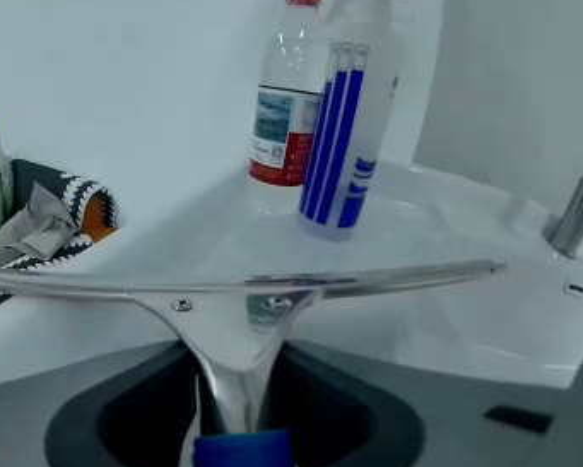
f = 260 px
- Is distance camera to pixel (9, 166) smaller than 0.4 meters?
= no
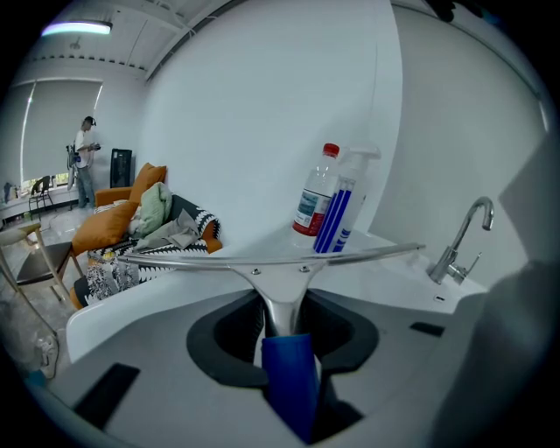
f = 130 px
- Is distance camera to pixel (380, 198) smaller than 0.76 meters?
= yes
